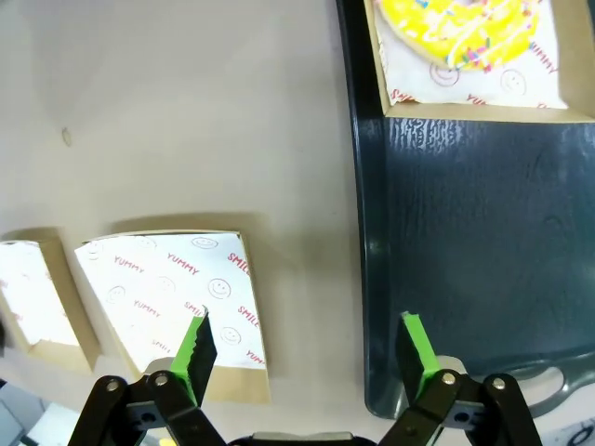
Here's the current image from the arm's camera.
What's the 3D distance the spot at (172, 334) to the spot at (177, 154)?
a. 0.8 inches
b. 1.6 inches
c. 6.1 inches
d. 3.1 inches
c.
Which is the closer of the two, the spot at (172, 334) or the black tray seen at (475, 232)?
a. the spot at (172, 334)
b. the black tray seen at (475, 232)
b.
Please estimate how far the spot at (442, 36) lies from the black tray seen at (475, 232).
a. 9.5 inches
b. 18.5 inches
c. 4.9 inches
c.
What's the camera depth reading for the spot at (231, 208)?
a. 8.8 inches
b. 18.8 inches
a.
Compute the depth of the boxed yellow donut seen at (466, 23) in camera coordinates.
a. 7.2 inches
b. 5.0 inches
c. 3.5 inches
b.
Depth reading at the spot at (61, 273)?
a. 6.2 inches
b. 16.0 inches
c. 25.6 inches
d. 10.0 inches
d.
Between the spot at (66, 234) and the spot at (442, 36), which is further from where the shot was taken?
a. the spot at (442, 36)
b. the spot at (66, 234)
b.
